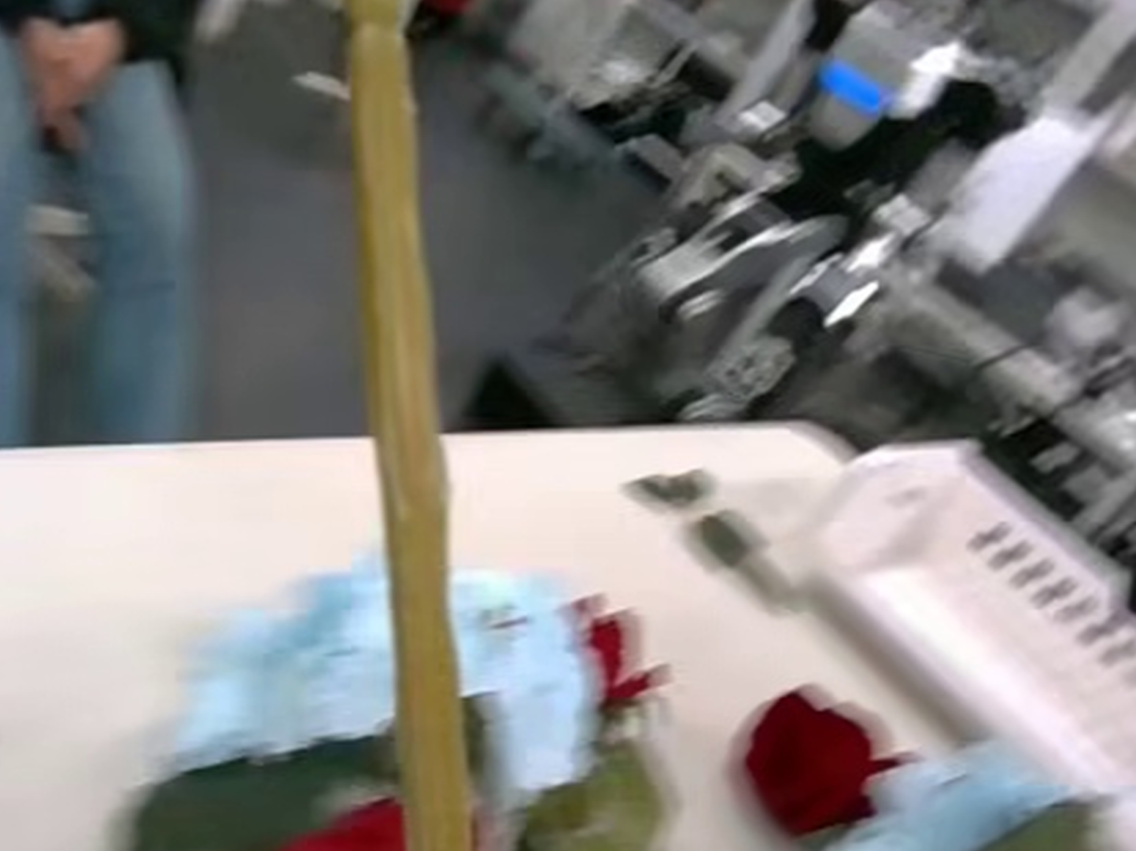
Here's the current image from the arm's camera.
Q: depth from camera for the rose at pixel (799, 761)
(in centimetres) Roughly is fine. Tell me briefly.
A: From the viewpoint of this photo, the rose at pixel (799, 761) is 58 centimetres away.
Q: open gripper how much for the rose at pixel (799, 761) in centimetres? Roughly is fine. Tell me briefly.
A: To fit around the rose at pixel (799, 761), the fingers should spread 8 centimetres.
